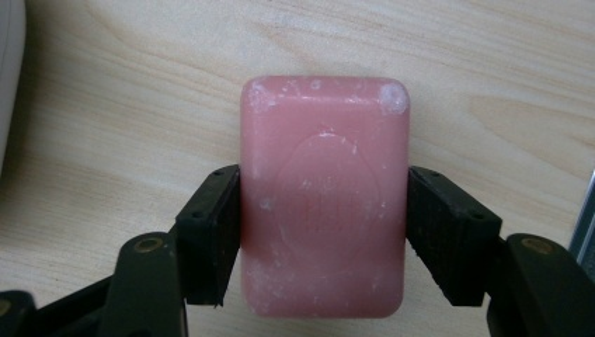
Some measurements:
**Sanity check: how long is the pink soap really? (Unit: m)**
0.065

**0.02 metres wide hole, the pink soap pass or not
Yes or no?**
no

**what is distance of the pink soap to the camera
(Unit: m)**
0.079

